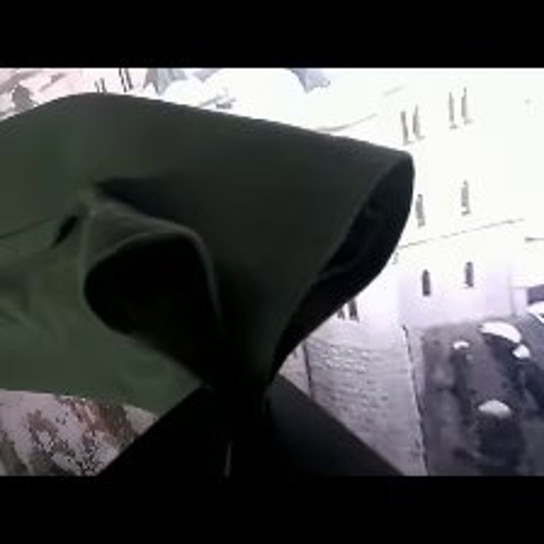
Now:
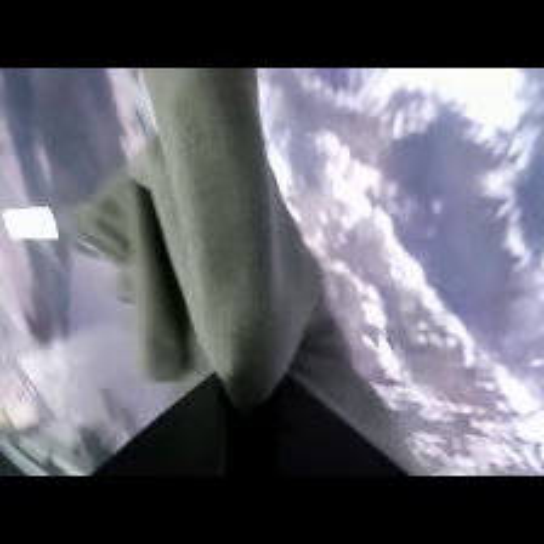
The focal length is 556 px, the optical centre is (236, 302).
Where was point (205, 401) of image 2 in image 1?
on the gripper
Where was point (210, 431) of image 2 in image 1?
on the gripper
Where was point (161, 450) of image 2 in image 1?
on the gripper
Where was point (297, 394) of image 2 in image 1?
on the gripper
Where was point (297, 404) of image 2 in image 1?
on the gripper
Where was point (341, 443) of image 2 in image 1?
on the gripper
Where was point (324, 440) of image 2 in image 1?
on the gripper
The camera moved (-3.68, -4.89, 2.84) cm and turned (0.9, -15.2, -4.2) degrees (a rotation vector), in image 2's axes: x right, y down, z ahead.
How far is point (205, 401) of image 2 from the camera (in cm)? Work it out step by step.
In image 1: it moves with the camera, so can't triangulate
Estimated depth ~ 13.2 cm
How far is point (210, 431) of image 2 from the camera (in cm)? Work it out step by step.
In image 1: it moves with the camera, so can't triangulate
Estimated depth ~ 11.7 cm
